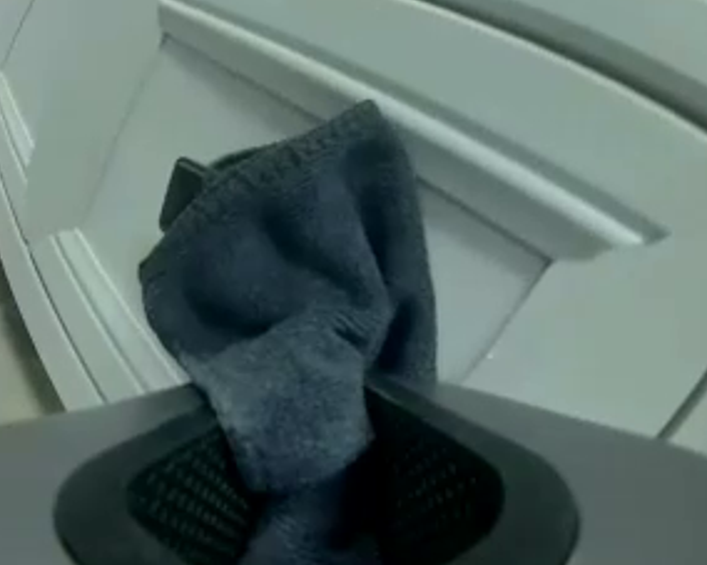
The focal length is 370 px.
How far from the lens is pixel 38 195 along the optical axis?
19.1 cm

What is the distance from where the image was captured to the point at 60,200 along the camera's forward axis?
0.176 meters

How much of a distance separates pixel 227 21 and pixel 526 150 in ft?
0.393

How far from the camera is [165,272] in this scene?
0.099 m

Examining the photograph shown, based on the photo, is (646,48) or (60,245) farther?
(60,245)

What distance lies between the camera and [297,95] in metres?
0.107

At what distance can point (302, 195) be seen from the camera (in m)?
0.097

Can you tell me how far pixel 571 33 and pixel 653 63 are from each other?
0.84 inches

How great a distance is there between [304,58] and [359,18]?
0.071 ft

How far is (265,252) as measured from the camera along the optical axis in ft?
0.327

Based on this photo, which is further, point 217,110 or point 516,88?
point 217,110

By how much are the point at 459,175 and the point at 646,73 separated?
0.053m

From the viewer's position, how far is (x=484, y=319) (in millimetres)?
98

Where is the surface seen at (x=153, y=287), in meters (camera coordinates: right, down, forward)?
(-0.057, 0.003, 0.099)

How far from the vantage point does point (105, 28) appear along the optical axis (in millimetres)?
154

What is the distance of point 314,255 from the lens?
0.327ft

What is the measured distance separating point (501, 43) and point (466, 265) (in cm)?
5.9

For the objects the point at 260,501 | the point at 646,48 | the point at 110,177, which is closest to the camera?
the point at 646,48

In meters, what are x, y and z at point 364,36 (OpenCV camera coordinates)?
(0.004, -0.071, 0.094)

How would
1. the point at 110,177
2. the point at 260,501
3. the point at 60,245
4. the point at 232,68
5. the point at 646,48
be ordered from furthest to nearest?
the point at 60,245
the point at 110,177
the point at 232,68
the point at 260,501
the point at 646,48

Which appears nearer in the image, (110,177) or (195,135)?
(195,135)

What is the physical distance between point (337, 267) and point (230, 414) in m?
0.045

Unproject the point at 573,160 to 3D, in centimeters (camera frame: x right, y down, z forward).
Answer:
(5.1, -2.6, 7.7)
